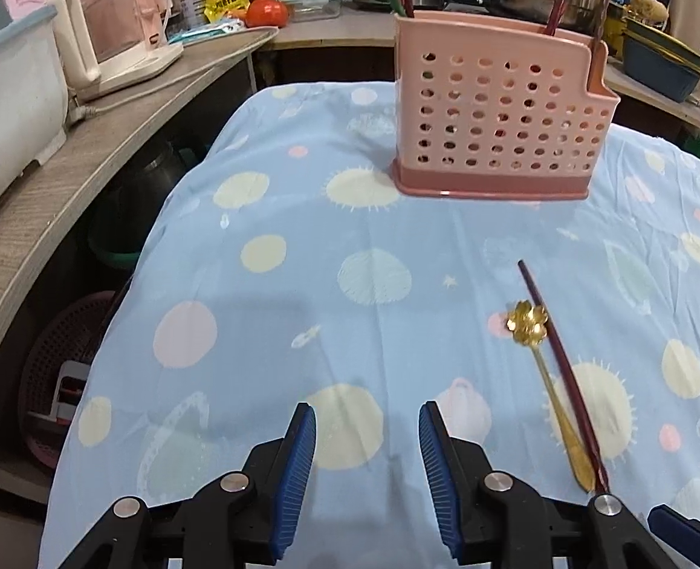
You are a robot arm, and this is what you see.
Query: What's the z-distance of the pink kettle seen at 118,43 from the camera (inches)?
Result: 17.6 in
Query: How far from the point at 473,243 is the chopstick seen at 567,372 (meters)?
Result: 0.115 m
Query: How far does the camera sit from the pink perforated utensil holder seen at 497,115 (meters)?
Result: 0.239 m
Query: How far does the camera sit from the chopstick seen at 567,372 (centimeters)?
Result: 18.8 cm
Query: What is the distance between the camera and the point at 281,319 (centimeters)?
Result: 22.5 cm
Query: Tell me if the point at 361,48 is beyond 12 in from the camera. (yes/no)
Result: yes
